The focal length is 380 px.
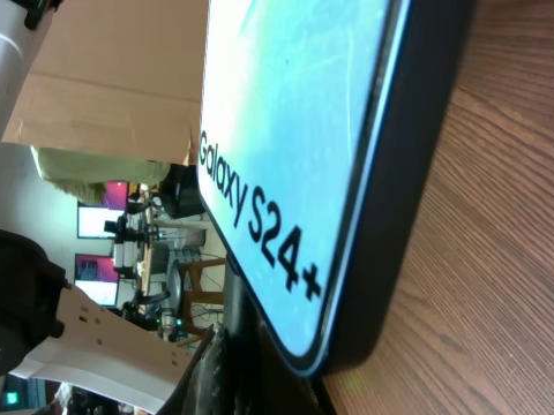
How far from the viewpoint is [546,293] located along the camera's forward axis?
0.817 ft

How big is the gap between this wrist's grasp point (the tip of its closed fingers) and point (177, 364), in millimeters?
295

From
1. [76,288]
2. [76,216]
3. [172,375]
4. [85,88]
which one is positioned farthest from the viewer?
[76,216]

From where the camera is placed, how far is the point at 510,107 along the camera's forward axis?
280 millimetres

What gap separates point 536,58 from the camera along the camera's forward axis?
26.7 cm

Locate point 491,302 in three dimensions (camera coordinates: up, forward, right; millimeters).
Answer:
(-69, 281, 155)

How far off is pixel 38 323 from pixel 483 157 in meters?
0.350

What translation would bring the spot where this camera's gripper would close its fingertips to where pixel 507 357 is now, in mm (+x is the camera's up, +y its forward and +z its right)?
(-70, 173, 165)

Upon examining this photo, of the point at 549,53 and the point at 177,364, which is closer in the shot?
the point at 549,53

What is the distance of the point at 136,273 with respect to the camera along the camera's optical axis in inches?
137.68

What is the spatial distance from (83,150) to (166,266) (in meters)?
2.899

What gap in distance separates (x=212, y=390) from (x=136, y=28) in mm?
767

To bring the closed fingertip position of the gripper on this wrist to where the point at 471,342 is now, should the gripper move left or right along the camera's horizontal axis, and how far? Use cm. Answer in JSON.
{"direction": "right", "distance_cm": 15.3}

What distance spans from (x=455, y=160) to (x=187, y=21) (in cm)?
59.4

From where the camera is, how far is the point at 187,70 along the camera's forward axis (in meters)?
0.747

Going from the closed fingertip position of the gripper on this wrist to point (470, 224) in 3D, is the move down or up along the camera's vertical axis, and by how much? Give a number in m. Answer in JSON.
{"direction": "up", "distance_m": 0.021}

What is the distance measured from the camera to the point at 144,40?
69.9 centimetres

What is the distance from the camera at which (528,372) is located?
25.5 centimetres

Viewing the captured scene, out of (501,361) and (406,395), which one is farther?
(406,395)

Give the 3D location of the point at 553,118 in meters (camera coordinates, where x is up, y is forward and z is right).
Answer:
(0.058, 0.254, 0.179)

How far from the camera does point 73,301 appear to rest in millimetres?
291

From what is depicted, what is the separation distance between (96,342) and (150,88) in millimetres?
582

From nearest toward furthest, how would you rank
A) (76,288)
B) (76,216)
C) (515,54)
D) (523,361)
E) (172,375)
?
(523,361) → (515,54) → (76,288) → (172,375) → (76,216)

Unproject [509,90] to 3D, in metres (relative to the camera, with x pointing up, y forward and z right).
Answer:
(0.085, 0.282, 0.168)

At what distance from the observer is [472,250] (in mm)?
298

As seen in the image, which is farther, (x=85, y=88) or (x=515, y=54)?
(x=85, y=88)

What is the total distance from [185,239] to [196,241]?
0.370ft
